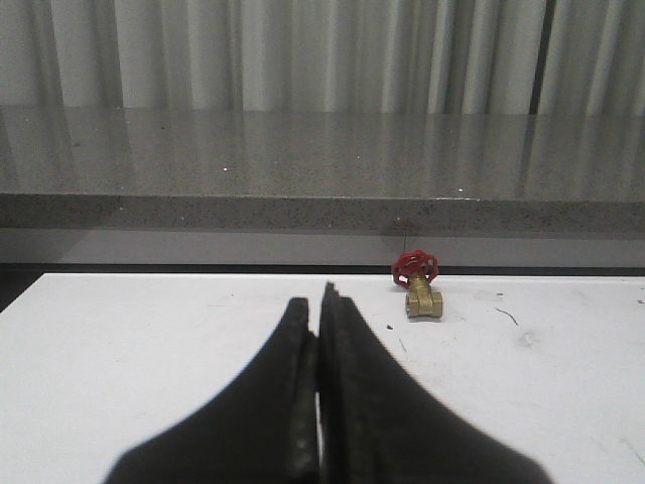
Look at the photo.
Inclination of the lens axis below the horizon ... 23 deg
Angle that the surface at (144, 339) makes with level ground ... 0 deg
